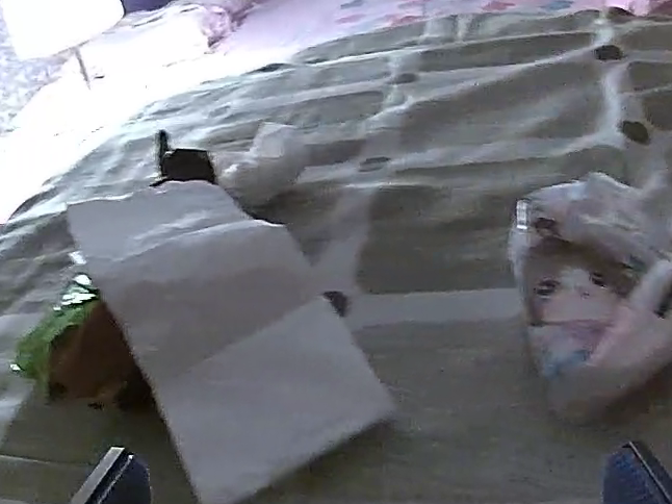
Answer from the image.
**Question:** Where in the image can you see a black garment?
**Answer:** I don't see any black garment in this image.

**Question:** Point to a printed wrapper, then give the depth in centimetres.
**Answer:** (592, 322), 16.5cm

